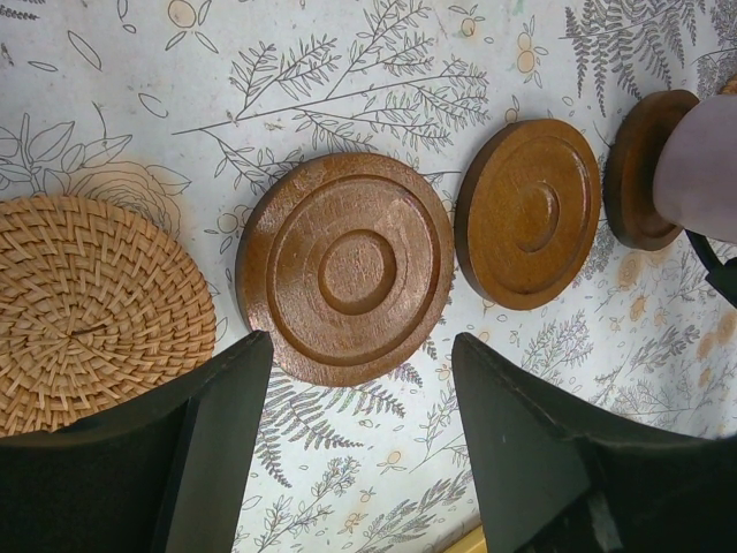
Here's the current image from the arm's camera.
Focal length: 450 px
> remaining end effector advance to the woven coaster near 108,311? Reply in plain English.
Depth-wise, along the approach, the woven coaster near 108,311 lies in front of the fingers by 1.4 cm.
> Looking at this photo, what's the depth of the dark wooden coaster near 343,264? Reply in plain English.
From the lens, the dark wooden coaster near 343,264 is about 20.6 cm away.
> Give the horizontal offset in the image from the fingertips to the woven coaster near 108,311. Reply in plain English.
The left-right offset of the woven coaster near 108,311 with respect to the end effector is 9.2 cm left.
